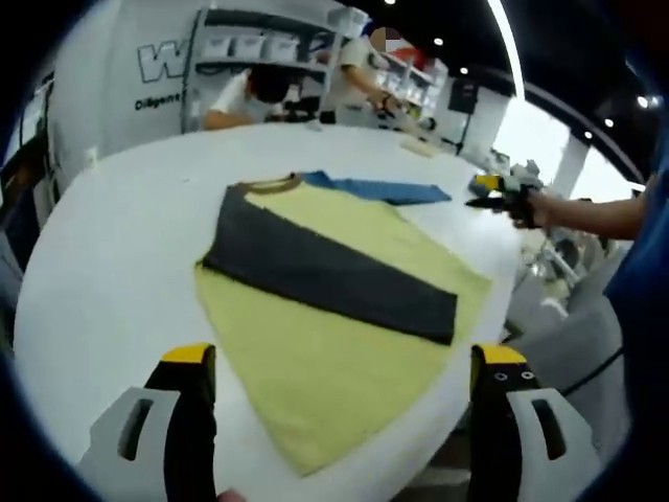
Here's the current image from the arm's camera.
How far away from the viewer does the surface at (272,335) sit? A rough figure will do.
0.19 meters.

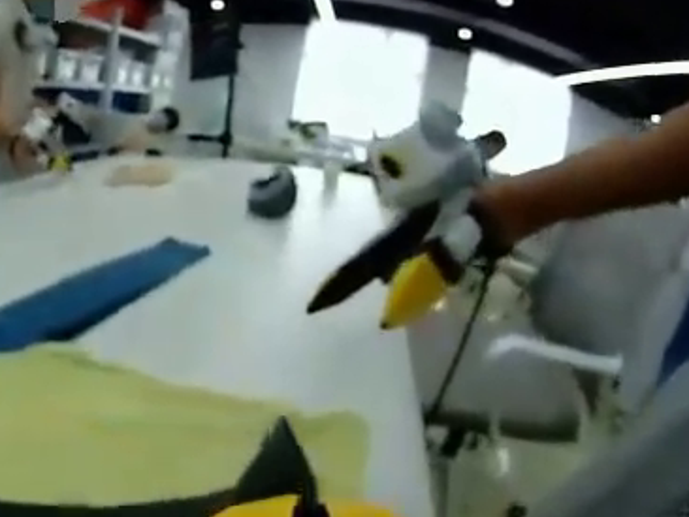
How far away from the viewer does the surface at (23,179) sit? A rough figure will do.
1.02 meters.

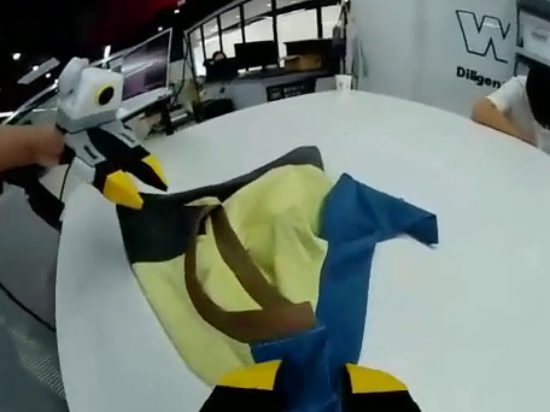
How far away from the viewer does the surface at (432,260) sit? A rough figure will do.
0.24 meters.

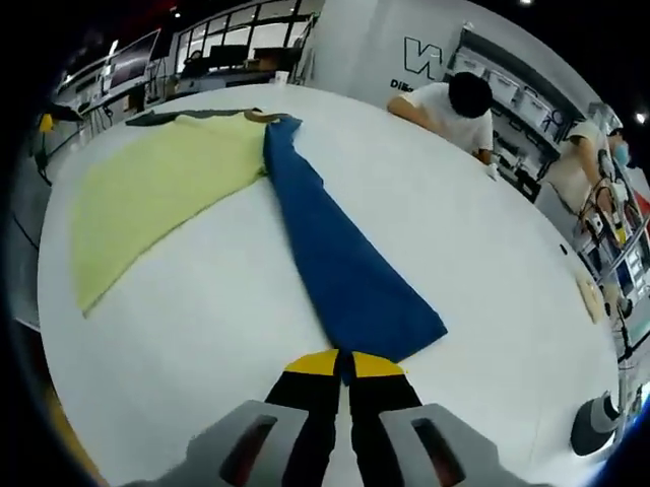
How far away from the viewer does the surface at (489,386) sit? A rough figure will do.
0.13 meters.

